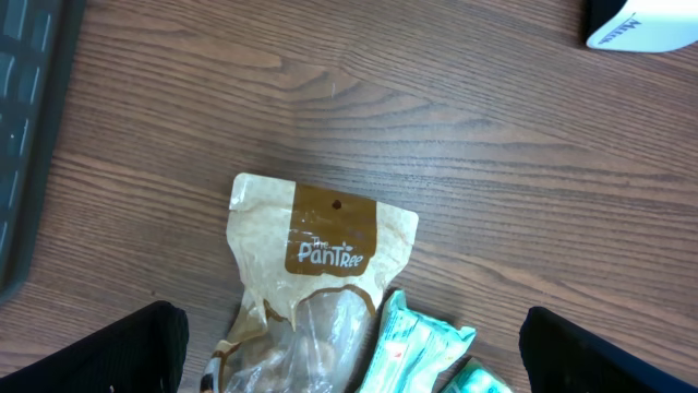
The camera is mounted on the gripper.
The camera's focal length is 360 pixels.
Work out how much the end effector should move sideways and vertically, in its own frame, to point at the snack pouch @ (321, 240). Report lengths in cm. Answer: You'd move 2.0 centimeters to the left and 6.6 centimeters down.
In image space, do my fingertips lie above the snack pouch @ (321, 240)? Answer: No.
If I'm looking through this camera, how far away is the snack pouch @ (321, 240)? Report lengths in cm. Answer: Roughly 25.2 centimeters.
